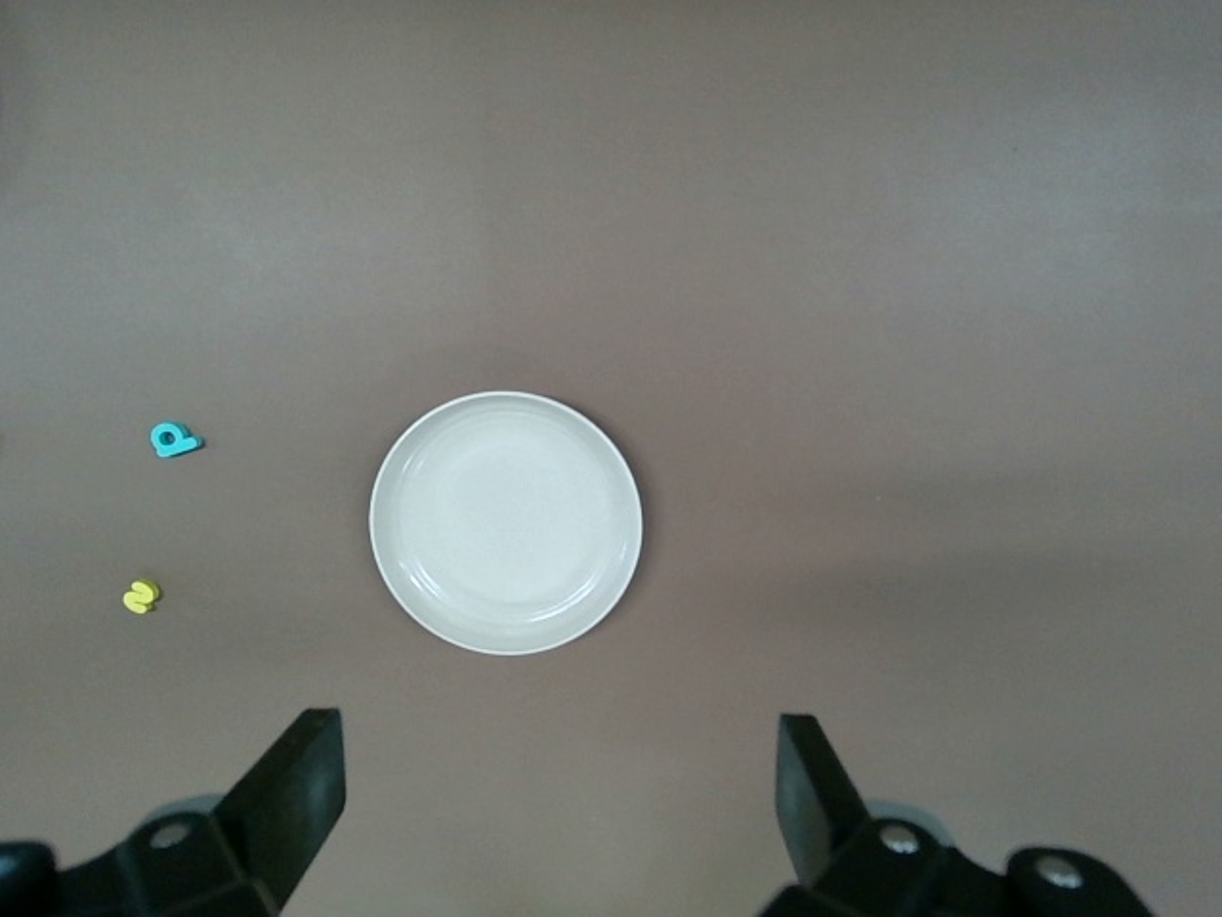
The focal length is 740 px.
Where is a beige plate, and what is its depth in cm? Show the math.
Pixel: (506, 522)
Endpoints: (369, 523), (642, 523)
Apparent size = 642 - 369 = 273 px
Physical size ≈ 20.0 cm
Depth = focal length * physical size / apparent size = 740 * 20.0 / 273 = 54.2 cm
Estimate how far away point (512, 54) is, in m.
0.51
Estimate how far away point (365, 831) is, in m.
0.61
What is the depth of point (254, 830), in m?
0.11
